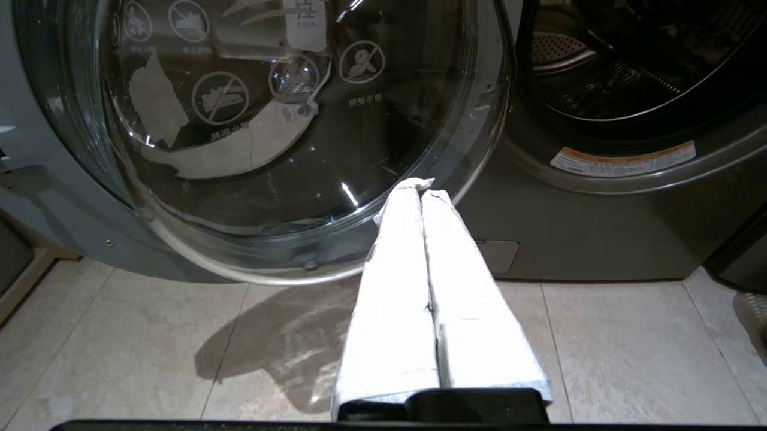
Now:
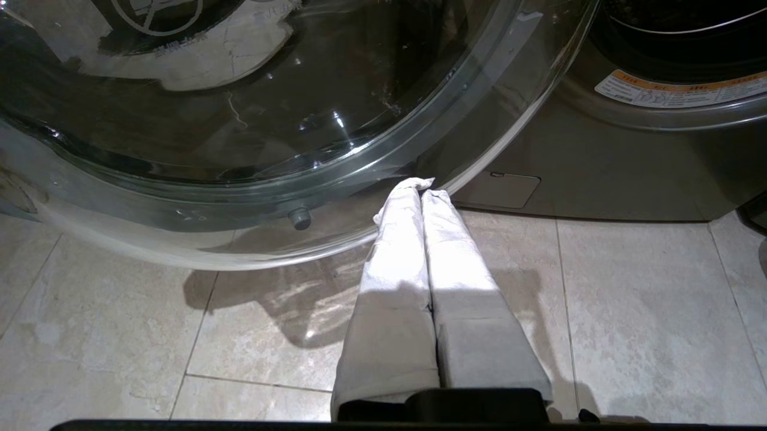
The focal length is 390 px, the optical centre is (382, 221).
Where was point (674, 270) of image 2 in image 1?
[657, 325]
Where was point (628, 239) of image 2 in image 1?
[610, 298]
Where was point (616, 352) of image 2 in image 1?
[613, 406]
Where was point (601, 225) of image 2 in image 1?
[583, 287]
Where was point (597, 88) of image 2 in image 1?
[552, 163]
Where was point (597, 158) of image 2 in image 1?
[565, 222]
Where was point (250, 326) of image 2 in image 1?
[257, 394]
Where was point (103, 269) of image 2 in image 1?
[120, 343]
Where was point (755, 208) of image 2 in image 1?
[720, 264]
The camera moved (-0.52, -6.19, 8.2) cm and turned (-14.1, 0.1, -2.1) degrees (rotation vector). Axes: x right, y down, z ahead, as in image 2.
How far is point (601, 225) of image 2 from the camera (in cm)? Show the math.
Match in image 1: (583, 287)
Lens distortion: small
With the camera's turn undone = (583, 287) rotated by (14.1, -0.1, 2.1) degrees = (579, 198)
Disparity in y = 198 - 225 = -27 px
Pixels from centre = 198 - 221 = -23 px
Depth = (focal length * move down - pixels from centre * move ahead) / disparity = (390 * (-6.19) - (-23) * 8.2) / (-27) = (-2414.1 - (-188.6)) / (-27) = -2225.5 / (-27) = 82.4 cm
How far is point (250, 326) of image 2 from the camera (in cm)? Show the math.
Match in image 1: (257, 394)
Lens distortion: small
With the camera's turn undone = (257, 394) rotated by (14.1, -0.1, 2.1) degrees = (261, 284)
Disparity in y = 284 - 326 = -42 px
Pixels from centre = 284 - 221 = 63 px
Depth = (focal length * move down - pixels from centre * move ahead) / disparity = (390 * (-6.19) - 63 * 8.2) / (-42) = (-2414.1 - 516.6) / (-42) = -2930.7 / (-42) = 69.8 cm
